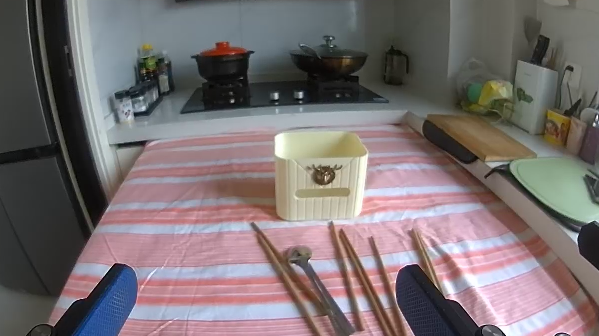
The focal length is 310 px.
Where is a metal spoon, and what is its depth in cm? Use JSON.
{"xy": [299, 255], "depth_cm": 46.9}
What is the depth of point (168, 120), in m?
0.955
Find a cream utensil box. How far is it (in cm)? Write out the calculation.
Location: (321, 167)
Opposite edges: (275, 175), (365, 175)
Size in the image = 365 − 275 = 90 px
Physical size ≈ 15.6 cm
Distance = focal length × physical size ÷ size in the image = 310 × 15.6 ÷ 90 = 53.7 cm
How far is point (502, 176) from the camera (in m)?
0.530
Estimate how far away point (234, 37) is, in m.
1.342
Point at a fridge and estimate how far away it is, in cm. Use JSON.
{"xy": [17, 194], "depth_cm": 93.2}
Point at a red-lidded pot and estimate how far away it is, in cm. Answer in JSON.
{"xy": [224, 61], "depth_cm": 108.1}
